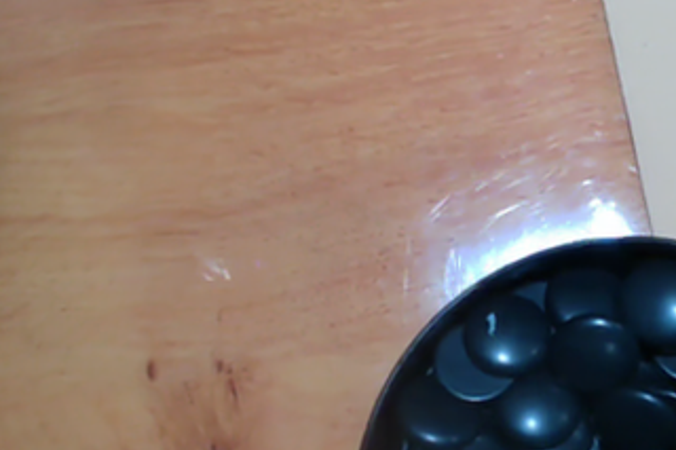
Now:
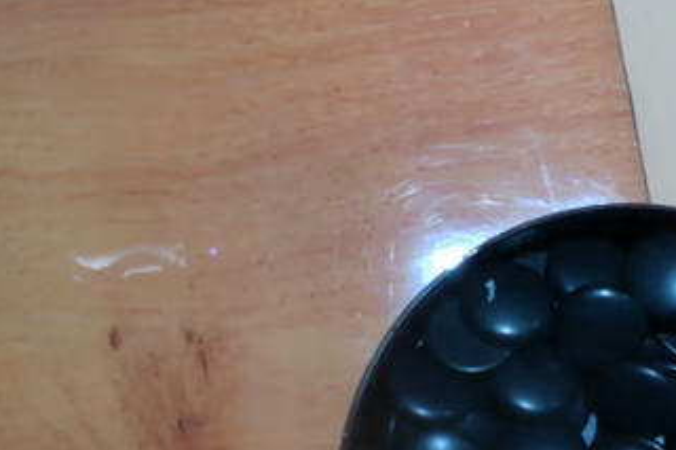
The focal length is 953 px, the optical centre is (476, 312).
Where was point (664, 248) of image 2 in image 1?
[656, 277]
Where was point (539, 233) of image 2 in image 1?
[537, 267]
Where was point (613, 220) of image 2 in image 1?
[606, 253]
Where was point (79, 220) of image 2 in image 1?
[115, 261]
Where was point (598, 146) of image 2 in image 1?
[600, 174]
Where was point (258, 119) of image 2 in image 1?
[278, 160]
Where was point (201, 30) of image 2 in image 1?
[223, 78]
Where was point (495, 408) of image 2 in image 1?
[499, 433]
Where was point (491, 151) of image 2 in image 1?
[497, 182]
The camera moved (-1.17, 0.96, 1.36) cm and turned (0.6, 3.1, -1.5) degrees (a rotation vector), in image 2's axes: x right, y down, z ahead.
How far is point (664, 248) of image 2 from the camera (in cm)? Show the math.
Same point in image 1: (656, 277)
Lens distortion: small
Corrected for the turn = (656, 277) rotated by (-0.6, -3.1, 1.5) degrees = (604, 291)
Parallax in x = 604 − 664 = -60 px
Pixels from centre = 604 − 476 = 128 px
Depth = (focal length × move right − pixels from centre × move ahead) / parallax = (953 × (-1.17) − 128 × 1.36) / (-60) = (-1115.01 − 174.08) / (-60) = -1289.09 / (-60) = 21.5 cm
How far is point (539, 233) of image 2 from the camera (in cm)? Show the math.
Same point in image 1: (537, 267)
Lens distortion: small
Corrected for the turn = (537, 267) rotated by (-0.6, -3.1, 1.5) degrees = (486, 278)
Parallax in x = 486 − 539 = -53 px
Pixels from centre = 486 − 476 = 10 px
Depth = (focal length × move right − pixels from centre × move ahead) / parallax = (953 × (-1.17) − 10 × 1.36) / (-53) = (-1115.01 − 13.6) / (-53) = -1128.61 / (-53) = 21.3 cm
